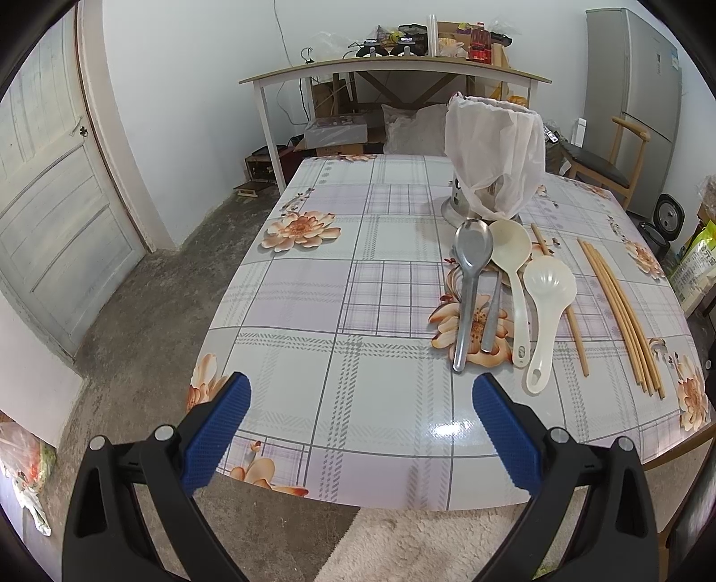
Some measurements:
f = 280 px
quick check: point (313, 439) or point (542, 108) closer to cam?
Answer: Point (313, 439)
How far away does point (284, 171) sit from the point where this was shot?
Answer: 1.52 metres
Need to know how much deeper point (196, 171) is than point (168, 161).
Answer: 0.21 metres
Nearer to camera: point (270, 381), or point (277, 197)?
Answer: Point (270, 381)
Point (277, 197) is how far from point (313, 439)?
Answer: 1.53 metres
